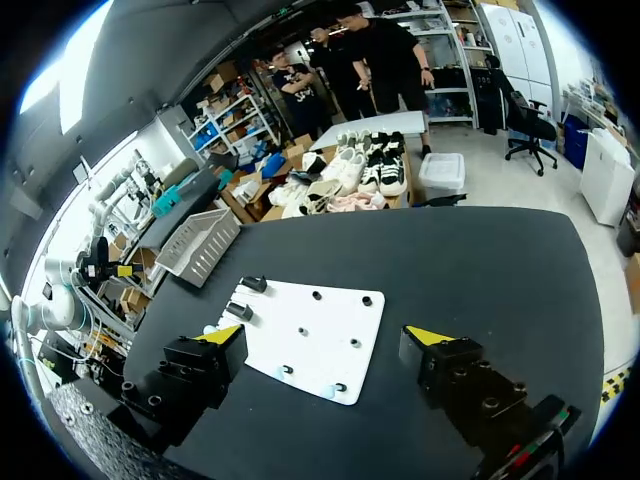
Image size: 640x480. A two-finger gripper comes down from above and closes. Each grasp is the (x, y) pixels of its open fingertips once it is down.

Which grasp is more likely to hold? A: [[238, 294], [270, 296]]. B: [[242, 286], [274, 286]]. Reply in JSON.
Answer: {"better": "B", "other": "slips"}

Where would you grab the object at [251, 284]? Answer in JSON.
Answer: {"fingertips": [[242, 287], [274, 286]]}

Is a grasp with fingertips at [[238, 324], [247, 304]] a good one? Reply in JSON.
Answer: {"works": true}

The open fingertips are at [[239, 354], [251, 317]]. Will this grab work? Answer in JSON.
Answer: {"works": false, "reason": "finger_hits_object"}

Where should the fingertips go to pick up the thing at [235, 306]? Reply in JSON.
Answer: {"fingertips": [[237, 325], [247, 301]]}

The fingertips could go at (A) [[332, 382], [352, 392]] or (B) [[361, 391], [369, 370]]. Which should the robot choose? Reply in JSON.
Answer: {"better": "A", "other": "misses"}

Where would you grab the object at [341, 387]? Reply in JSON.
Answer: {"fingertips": [[336, 398], [348, 376]]}

